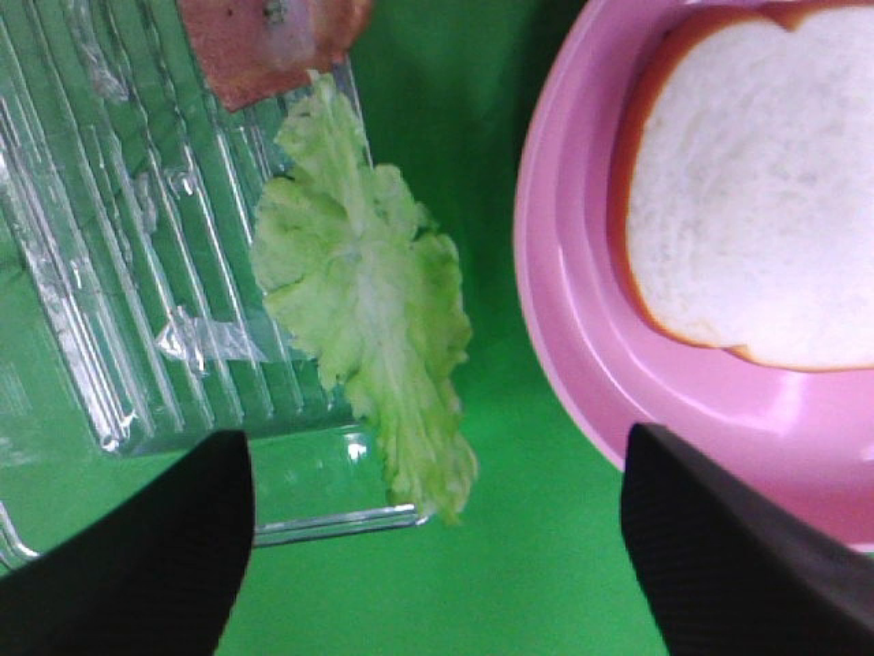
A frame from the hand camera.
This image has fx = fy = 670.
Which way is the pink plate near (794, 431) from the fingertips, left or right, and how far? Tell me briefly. About 4.7in to the right.
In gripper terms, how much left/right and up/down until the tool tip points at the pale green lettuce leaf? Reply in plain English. Needs 1.4in to the left and 0.5in up to point at the pale green lettuce leaf.
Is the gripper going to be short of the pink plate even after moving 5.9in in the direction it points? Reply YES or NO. NO
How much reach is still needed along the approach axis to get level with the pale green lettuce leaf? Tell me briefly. Still 3.8in.
